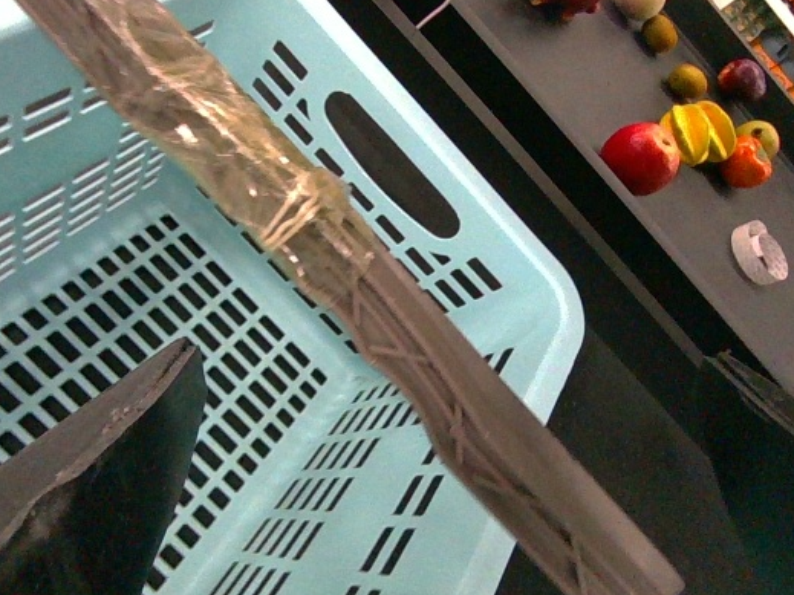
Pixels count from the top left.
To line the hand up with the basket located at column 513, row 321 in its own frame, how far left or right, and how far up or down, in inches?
2.5 right / 6.0 down
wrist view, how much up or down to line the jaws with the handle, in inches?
0.7 up
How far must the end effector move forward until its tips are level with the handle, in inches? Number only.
1.0
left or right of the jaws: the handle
left
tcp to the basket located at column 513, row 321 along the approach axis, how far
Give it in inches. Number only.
8.6
